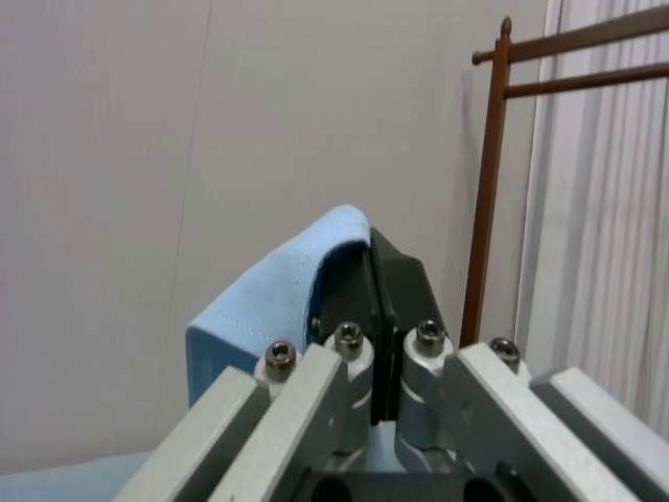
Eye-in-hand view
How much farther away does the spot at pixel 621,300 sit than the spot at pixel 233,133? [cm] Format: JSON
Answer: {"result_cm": 44}
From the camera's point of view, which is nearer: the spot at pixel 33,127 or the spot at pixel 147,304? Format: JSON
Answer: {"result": "spot at pixel 33,127"}
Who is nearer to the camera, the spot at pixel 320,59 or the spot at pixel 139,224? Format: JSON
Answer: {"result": "spot at pixel 139,224"}
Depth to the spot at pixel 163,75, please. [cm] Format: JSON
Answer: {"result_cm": 50}
